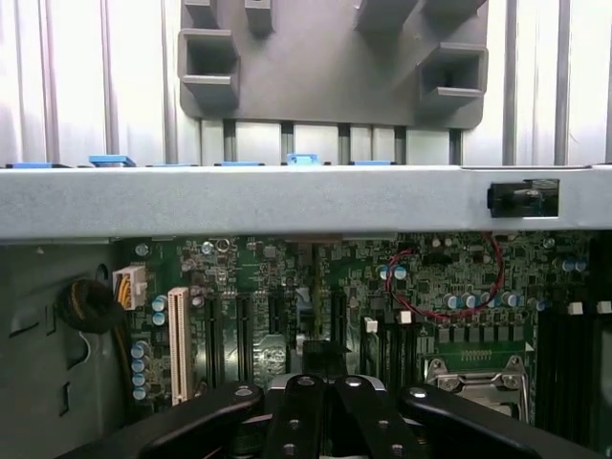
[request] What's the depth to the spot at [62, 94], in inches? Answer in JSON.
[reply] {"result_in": 9.9}
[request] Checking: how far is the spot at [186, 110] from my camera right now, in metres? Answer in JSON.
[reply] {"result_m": 0.255}
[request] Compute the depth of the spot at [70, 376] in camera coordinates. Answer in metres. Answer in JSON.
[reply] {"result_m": 0.190}
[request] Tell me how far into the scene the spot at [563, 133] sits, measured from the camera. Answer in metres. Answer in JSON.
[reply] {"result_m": 0.272}
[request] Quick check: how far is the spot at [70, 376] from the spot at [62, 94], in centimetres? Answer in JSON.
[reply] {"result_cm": 18.3}
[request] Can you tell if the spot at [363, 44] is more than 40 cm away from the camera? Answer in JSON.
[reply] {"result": false}
